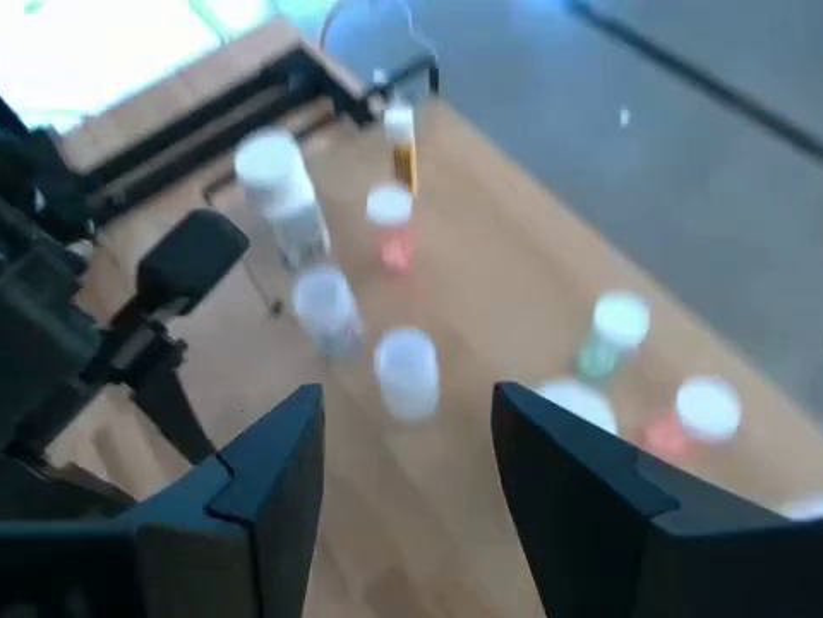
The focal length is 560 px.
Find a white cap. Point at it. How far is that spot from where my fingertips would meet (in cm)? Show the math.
Where the fingertips would meet: pixel (418, 405), depth ≈ 10.9 cm
White cap: pixel (708, 405), depth ≈ 24.7 cm
Ahead = object depth - fingertip depth = 24.7 - 10.9 = 13.8 cm
Right of the fingertips ≈ 14.4 cm
Down from the fingertips ≈ 2.4 cm
Total distance = √(ahead² + right² + down²) = √(13.8² + 14.4² + 2.4²) = 20.1 cm
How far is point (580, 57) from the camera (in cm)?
178.1
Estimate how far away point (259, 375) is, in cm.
51.0
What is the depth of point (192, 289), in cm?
22.0
